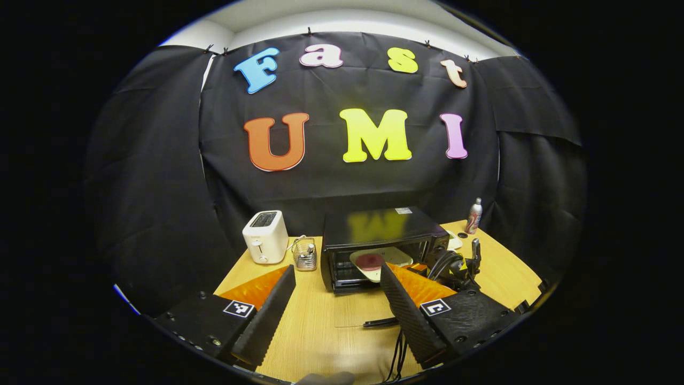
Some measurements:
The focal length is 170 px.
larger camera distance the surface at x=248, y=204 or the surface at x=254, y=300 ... the surface at x=248, y=204
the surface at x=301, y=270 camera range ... 516 millimeters
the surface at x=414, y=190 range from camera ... 793 millimeters
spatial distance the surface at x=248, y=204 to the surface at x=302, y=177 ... 310 millimeters
